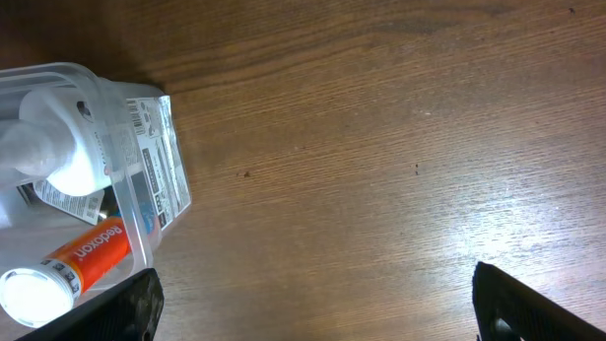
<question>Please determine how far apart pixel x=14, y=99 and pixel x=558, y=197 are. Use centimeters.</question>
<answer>about 37.9 cm</answer>
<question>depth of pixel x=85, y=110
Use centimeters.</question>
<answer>about 16.9 cm</answer>
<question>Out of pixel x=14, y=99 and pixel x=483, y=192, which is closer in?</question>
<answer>pixel x=14, y=99</answer>
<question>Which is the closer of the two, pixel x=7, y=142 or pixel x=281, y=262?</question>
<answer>pixel x=7, y=142</answer>
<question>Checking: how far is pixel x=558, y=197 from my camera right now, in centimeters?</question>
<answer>about 26.0 cm</answer>
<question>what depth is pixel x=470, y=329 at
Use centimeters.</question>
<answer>about 29.8 cm</answer>
